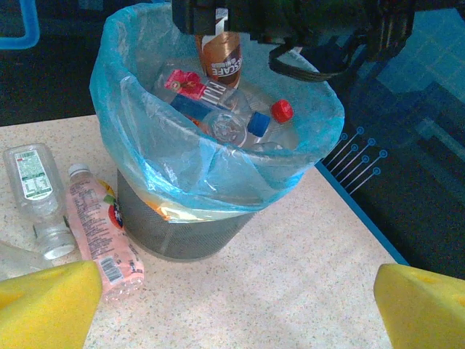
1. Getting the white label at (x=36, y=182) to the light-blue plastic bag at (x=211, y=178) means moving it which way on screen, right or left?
Right.
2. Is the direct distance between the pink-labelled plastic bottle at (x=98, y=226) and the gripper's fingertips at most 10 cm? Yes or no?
No.
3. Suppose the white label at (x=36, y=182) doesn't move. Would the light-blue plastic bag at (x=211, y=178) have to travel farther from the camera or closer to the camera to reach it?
Farther.
